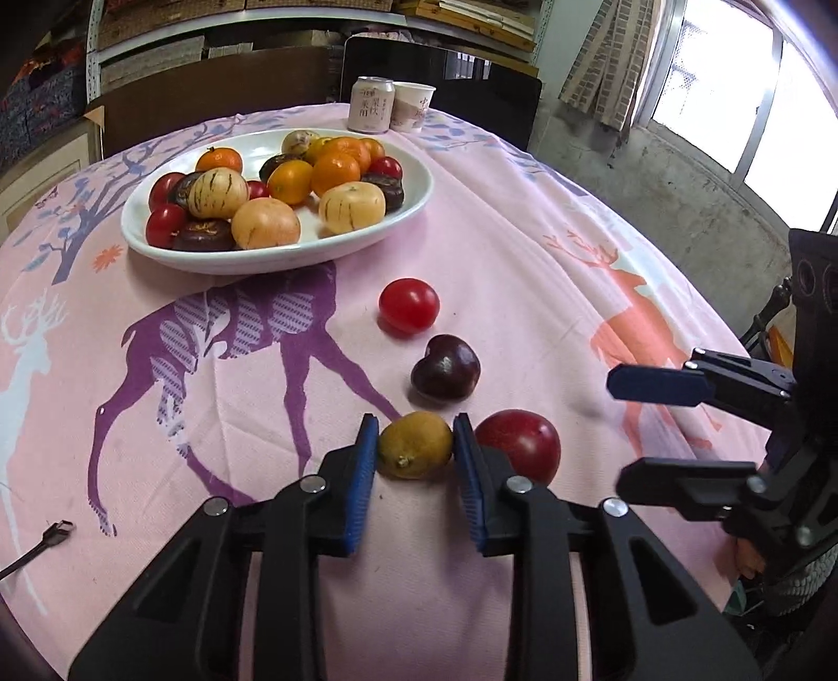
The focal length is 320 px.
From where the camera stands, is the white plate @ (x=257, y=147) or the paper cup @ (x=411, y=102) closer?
the white plate
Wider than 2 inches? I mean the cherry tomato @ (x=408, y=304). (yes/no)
no
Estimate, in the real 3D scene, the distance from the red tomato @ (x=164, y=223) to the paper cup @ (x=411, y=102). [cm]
41.9 centimeters
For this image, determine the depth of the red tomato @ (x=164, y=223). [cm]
14.4 centimeters
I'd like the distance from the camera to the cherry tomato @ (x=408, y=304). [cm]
15.9 centimeters
